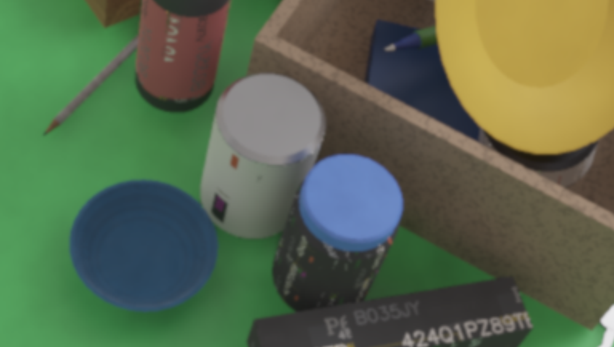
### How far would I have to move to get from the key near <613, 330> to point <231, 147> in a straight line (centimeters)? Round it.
approx 31 cm

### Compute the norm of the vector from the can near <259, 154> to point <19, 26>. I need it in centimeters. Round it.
27 cm or so.

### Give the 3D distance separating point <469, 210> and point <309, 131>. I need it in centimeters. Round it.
Best guess: 13 cm.

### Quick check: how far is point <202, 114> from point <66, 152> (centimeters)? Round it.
11 cm or so.

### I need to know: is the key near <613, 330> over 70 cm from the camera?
yes

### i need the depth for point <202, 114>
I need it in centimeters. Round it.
The depth is 95 cm.

